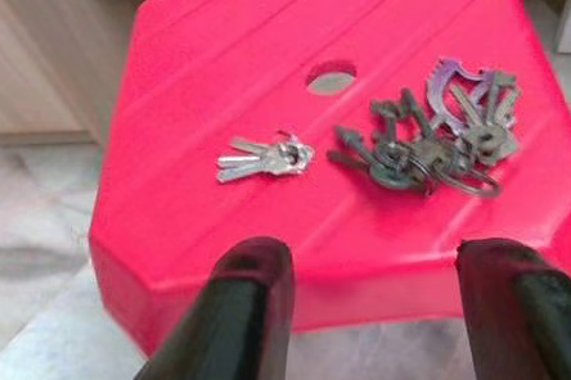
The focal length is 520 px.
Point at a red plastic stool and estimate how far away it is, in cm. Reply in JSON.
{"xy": [232, 44], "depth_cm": 32.8}
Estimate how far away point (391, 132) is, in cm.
27.1
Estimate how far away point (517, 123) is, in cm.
27.5
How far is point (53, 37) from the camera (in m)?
0.687
